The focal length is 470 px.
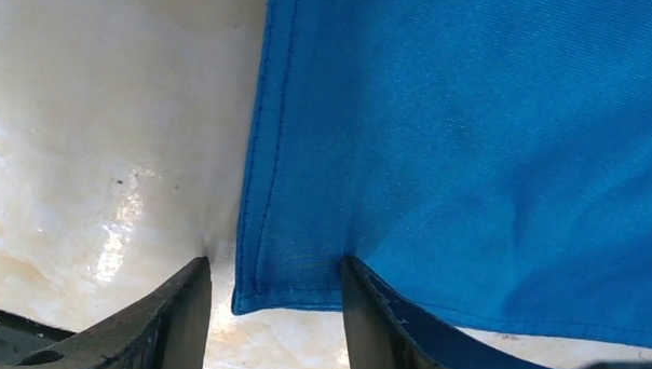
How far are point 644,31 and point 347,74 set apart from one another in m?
0.07

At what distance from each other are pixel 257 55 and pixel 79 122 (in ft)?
0.16

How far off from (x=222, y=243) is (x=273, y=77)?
0.06 meters

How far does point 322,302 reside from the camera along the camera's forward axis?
155 mm

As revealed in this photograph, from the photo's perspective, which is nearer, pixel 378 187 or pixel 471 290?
pixel 378 187

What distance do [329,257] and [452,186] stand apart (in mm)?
42

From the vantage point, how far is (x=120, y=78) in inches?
4.27

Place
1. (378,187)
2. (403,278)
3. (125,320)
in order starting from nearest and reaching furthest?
(125,320)
(378,187)
(403,278)

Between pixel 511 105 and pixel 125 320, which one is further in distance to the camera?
pixel 511 105

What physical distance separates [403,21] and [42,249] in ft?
0.41

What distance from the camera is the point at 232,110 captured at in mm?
115

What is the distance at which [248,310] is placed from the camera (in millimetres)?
150

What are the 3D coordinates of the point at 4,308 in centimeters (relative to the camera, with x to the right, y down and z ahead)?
(-11.5, 4.4, 15.6)

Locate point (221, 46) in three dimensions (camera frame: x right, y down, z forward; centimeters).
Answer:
(-2.4, -3.1, 10.6)

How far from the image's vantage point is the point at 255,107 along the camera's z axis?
0.11 metres

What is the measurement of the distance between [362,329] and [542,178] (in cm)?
6.4

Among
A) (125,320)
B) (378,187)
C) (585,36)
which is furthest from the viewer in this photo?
(378,187)

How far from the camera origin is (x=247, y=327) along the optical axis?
16.7cm

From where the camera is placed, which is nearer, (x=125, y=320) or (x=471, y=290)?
(x=125, y=320)

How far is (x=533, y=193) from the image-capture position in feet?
0.44

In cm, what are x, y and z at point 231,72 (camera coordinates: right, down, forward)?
(-2.2, -2.6, 11.0)

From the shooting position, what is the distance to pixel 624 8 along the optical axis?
0.346 ft

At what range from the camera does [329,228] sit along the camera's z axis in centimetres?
13.7
